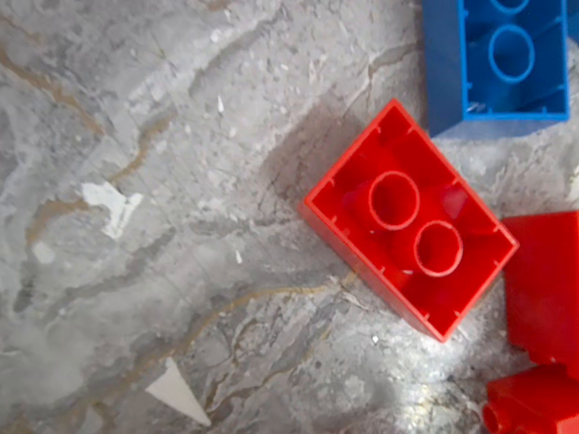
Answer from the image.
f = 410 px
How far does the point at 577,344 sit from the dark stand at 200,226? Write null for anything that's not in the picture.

null

